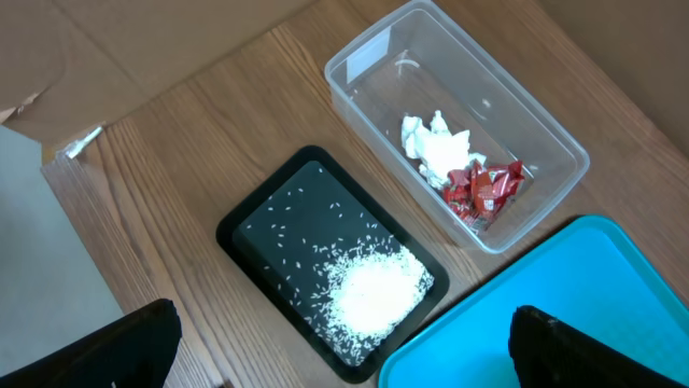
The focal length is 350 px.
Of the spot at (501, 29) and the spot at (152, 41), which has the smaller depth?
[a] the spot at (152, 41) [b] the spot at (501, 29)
[a]
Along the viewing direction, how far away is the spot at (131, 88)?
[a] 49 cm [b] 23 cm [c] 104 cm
[a]
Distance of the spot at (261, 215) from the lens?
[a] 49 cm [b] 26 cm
[a]
